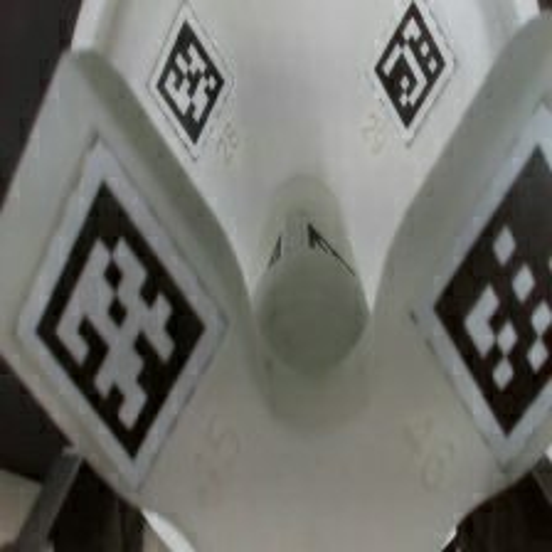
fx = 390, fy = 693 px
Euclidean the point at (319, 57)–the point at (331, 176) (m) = 0.028
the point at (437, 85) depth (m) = 0.158
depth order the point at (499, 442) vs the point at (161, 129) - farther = point at (161, 129)
